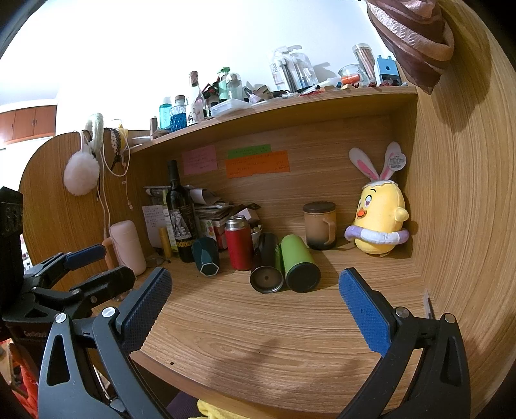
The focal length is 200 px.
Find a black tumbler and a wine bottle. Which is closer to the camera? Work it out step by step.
Black tumbler: pixel (266, 278), depth ≈ 37.3 cm
Wine bottle: pixel (180, 205), depth ≈ 52.2 cm
Compare the depths: 37.3 < 52.2
Closer: black tumbler
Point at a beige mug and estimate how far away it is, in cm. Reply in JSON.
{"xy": [319, 214], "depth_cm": 48.4}
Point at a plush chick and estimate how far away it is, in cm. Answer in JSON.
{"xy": [380, 211], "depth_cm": 37.2}
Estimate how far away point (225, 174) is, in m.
0.655
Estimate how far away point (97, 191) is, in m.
0.438
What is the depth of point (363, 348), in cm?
19.2
